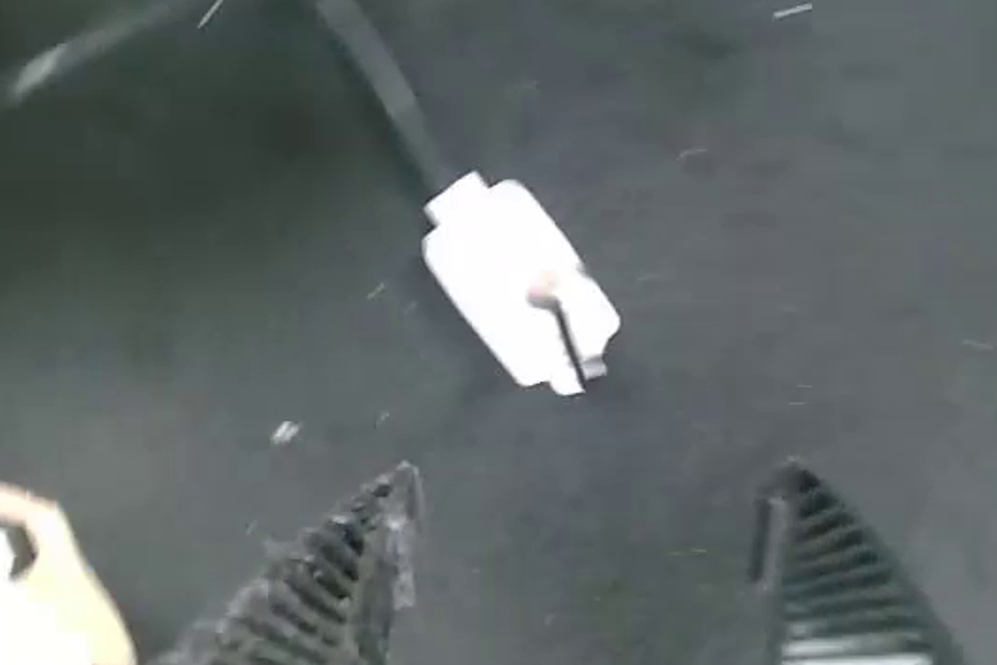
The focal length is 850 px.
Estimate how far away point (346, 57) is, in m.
0.219
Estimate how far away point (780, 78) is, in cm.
24.3
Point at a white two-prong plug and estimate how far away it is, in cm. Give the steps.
Pixel: (506, 267)
Edge pixels: (450, 188), (589, 379)
Apparent span = sqrt((589 - 450)^2 + (379 - 188)^2) = 236 px
Real span ≈ 7.1 cm
Distance from the camera = focal length * real span / apparent span = 850 * 7.1 / 236 = 25.6 cm
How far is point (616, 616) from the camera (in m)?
0.293
